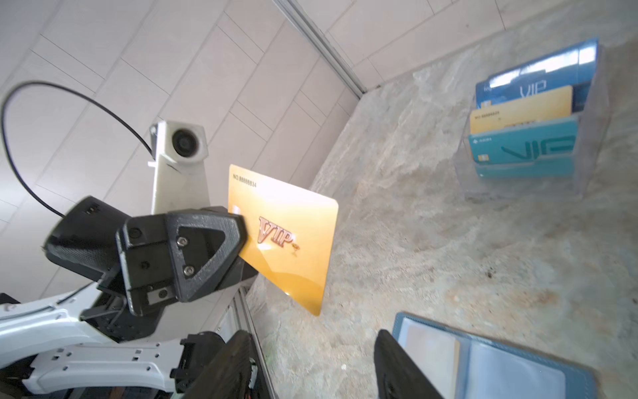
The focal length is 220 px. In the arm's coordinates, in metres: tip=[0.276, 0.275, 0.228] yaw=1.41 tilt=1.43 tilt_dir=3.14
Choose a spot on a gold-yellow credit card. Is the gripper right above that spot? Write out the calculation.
Gold-yellow credit card: at (288, 238)
Going straight down, the gripper lands: below the image
Offset right in the image ≈ 0.009 m
Offset up in the image ≈ 0.040 m
Image right, in the arm's axes = (cos(yaw), sin(yaw)) = (cos(1.41), sin(1.41)) = (0.160, 0.987)
Image up, in the arm's axes = (-sin(yaw), cos(yaw)) = (-0.987, 0.160)
Move = offset right × image right + offset up × image up = 0.009 × (0.160, 0.987) + 0.040 × (-0.987, 0.160) = (-0.038, 0.015) m
Target = tip + move = (0.276, 0.275) + (-0.038, 0.015) = (0.238, 0.290) m
Length of the move = √((-0.038)² + 0.015²) = 0.041 m
Lined up (within 0.02 m)? 0.041 ≥ 0.02, so no
